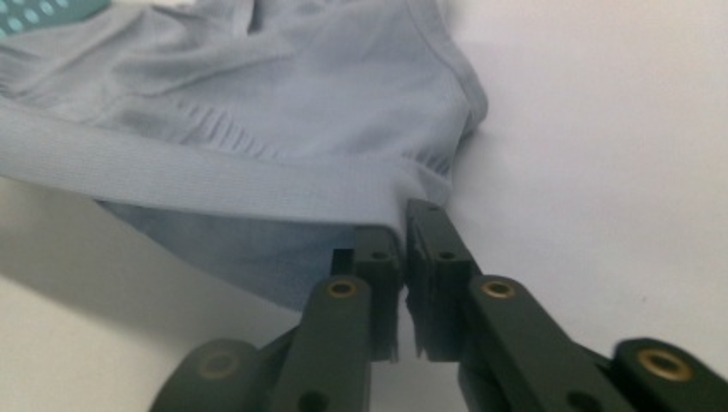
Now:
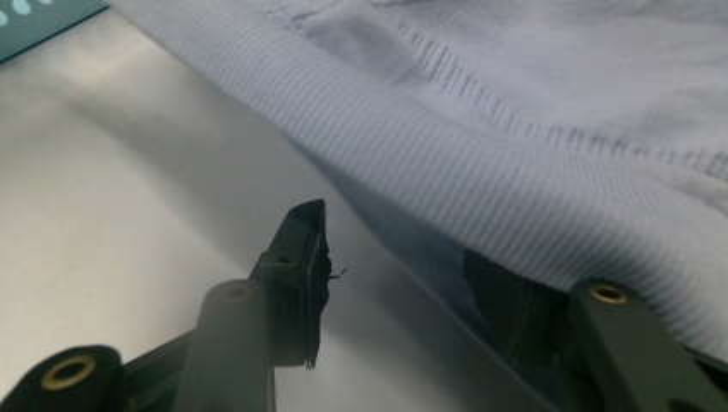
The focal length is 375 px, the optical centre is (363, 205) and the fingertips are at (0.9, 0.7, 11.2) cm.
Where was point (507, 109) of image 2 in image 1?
[271, 150]
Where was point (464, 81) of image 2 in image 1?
[238, 136]
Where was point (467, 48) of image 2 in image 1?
[243, 109]
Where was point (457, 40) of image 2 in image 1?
[234, 104]
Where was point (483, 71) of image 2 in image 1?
[254, 124]
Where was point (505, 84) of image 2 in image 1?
[271, 133]
